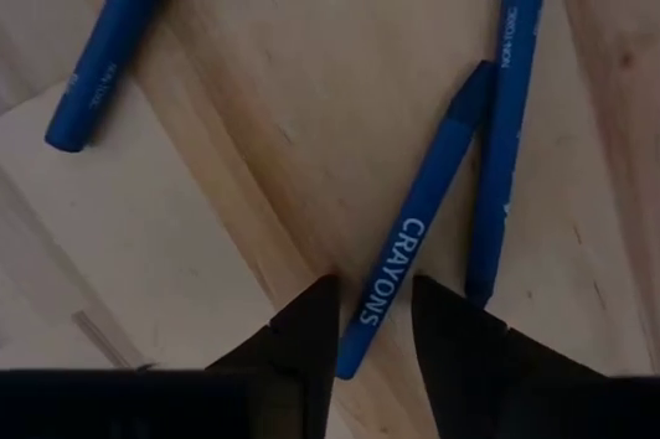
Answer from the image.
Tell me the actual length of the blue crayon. roughly 3.4 inches
